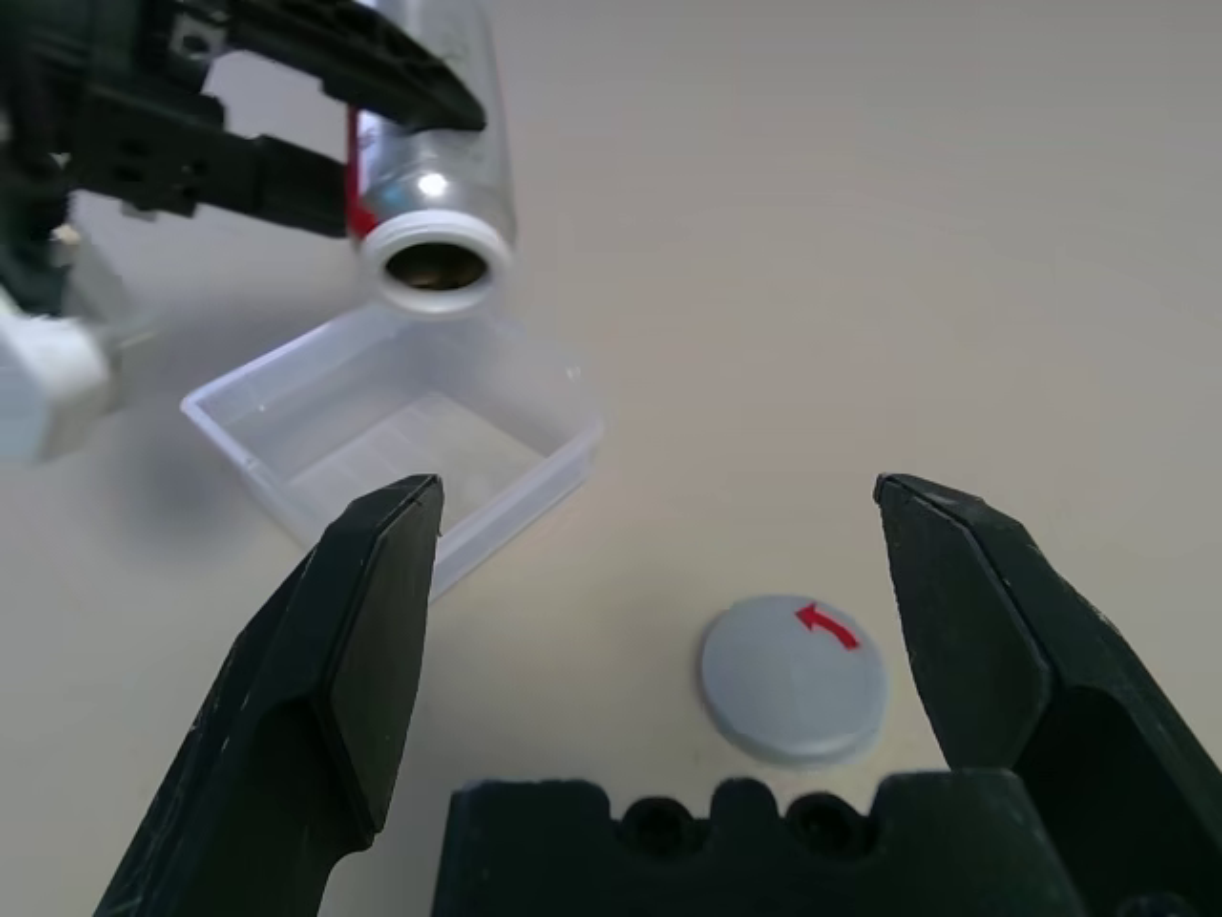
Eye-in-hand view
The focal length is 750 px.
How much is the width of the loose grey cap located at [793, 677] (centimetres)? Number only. 5.0
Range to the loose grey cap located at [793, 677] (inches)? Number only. 7.8
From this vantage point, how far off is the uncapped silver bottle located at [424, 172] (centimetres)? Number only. 22.2
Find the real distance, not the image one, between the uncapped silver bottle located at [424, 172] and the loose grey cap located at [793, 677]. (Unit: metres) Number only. 0.177
